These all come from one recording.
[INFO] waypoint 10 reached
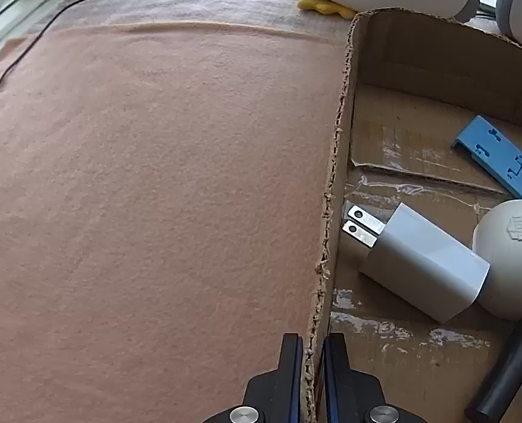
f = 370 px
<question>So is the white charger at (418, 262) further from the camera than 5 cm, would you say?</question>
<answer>Yes</answer>
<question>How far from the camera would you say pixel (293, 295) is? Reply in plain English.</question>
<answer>Depth: 16.1 cm.</answer>
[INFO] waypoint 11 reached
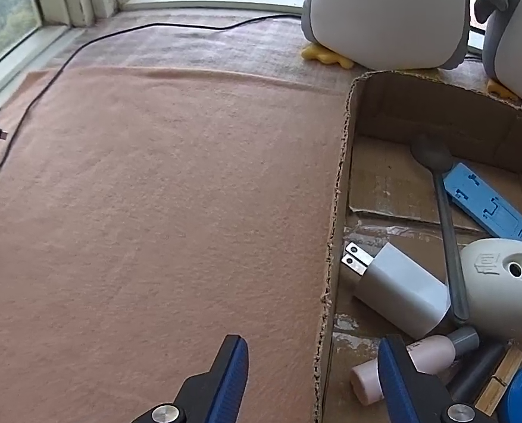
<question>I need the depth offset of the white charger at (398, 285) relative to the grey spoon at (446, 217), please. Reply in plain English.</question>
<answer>Just about -3.7 cm.</answer>
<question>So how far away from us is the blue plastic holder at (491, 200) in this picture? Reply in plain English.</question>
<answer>I'd estimate 22.5 cm.</answer>
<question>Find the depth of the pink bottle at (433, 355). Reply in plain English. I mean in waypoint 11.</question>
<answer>Close to 15.4 cm.</answer>
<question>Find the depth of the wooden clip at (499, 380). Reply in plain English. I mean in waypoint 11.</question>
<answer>It's 14.7 cm away.</answer>
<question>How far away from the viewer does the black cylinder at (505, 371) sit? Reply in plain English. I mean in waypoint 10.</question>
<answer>11.5 cm, roughly.</answer>
